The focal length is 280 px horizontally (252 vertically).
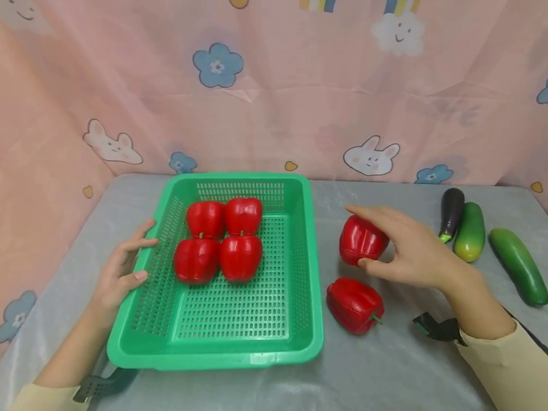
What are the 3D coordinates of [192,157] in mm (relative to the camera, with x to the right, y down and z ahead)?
(-191, -124, 665)

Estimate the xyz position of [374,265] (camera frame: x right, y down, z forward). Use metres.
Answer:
(0.134, 0.090, 0.361)

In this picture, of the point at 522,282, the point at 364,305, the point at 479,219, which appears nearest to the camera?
the point at 364,305

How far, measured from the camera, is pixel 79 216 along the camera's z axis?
1.970 ft

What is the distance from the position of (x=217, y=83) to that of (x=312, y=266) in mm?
399

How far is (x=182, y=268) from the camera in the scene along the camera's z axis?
0.462 m

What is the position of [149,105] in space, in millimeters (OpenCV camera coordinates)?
(-241, -215, 557)

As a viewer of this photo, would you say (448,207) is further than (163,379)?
Yes

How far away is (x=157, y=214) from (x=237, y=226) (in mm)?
137

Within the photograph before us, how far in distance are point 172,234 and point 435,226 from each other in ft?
1.755

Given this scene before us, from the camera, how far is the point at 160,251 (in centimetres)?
46.2

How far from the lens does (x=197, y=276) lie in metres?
0.458

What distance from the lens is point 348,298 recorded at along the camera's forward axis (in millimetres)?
415

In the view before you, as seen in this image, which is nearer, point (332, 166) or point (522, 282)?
point (522, 282)

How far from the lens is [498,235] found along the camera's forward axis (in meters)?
0.512

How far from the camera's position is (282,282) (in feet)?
1.638

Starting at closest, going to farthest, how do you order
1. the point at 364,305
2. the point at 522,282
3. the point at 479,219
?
the point at 364,305 → the point at 522,282 → the point at 479,219

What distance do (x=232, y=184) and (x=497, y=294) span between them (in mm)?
538

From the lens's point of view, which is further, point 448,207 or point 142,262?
point 448,207

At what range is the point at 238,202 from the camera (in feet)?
1.765

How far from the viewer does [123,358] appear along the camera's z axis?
0.343 metres

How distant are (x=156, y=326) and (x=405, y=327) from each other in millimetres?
388

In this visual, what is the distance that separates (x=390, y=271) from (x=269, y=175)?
28.9cm
